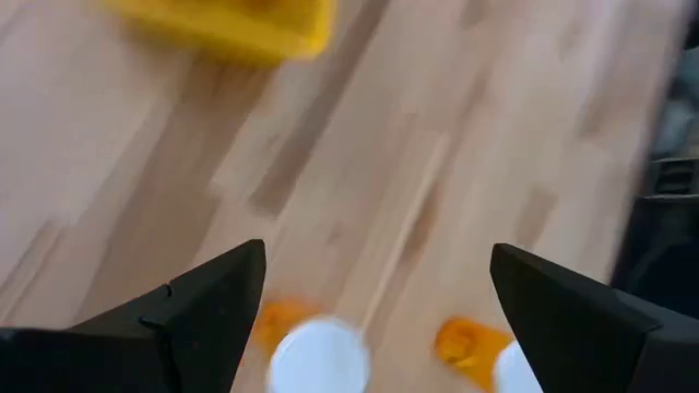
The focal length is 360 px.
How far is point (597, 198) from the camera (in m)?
0.356
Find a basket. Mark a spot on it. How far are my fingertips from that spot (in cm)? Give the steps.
Where the fingertips would meet: at (384, 261), depth ≈ 11.0 cm
Basket: at (235, 26), depth ≈ 15.4 cm
Ahead = object depth − fingertip depth = 15.4 − 11.0 = 4.4 cm
Right of the fingertips ≈ -6.1 cm
Down from the fingertips ≈ -9.5 cm
Distance = √(ahead² + right² + down²) = √(4.4² + (-6.1)² + (-9.5)²) = 12.1 cm
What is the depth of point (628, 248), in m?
0.375
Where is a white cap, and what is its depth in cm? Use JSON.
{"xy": [319, 356], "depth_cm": 16.0}
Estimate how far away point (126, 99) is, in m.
0.182
